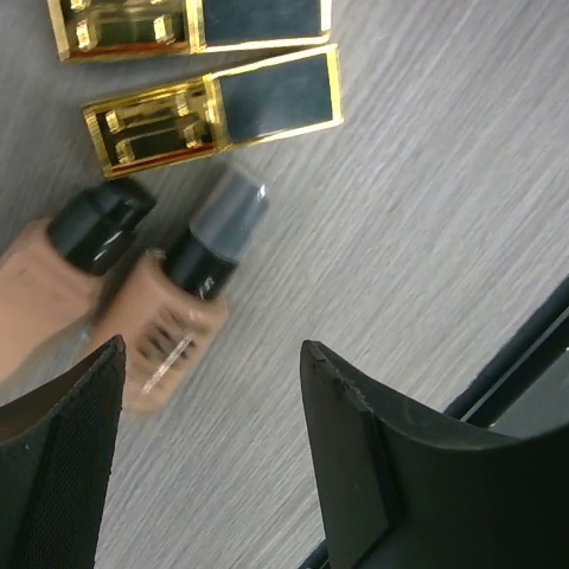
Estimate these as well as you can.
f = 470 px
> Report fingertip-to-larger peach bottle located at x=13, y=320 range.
~6.5 centimeters
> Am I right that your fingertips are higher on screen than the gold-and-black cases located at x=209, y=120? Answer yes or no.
no
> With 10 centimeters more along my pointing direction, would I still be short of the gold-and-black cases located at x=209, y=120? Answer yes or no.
no
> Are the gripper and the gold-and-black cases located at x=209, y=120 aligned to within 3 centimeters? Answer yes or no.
no
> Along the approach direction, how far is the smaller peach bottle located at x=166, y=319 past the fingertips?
~0.8 centimeters
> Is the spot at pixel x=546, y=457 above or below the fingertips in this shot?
below
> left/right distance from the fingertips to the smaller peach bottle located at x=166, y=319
left by 1.6 centimeters
